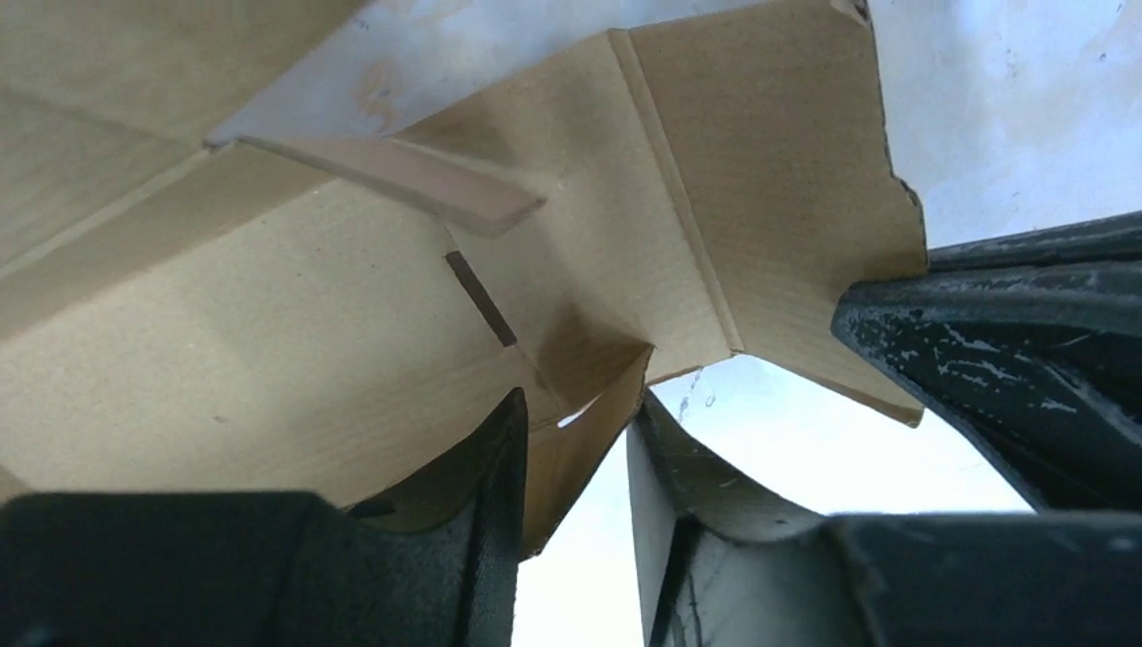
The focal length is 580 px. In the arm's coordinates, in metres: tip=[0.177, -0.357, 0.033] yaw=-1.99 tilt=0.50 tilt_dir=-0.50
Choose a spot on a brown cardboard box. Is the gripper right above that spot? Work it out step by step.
Brown cardboard box: at (251, 343)
Where the gripper would land: (578, 375)
Offset right in the picture ~ -0.090 m
Offset up in the picture ~ 0.009 m
Picture right, in the arm's axes = (cos(yaw), sin(yaw)) = (cos(-1.99), sin(-1.99)) = (-0.407, -0.913)
Picture up, in the arm's axes = (-sin(yaw), cos(yaw)) = (0.913, -0.407)
Move = offset right * picture right + offset up * picture up = -0.090 * (-0.407, -0.913) + 0.009 * (0.913, -0.407) = (0.045, 0.079) m
Goal = tip + move = (0.177, -0.357) + (0.045, 0.079) = (0.222, -0.278) m
Distance to move = sqrt(0.045**2 + 0.079**2) = 0.091 m
Lined up (within 0.02 m)? 0.091 >= 0.02, so no
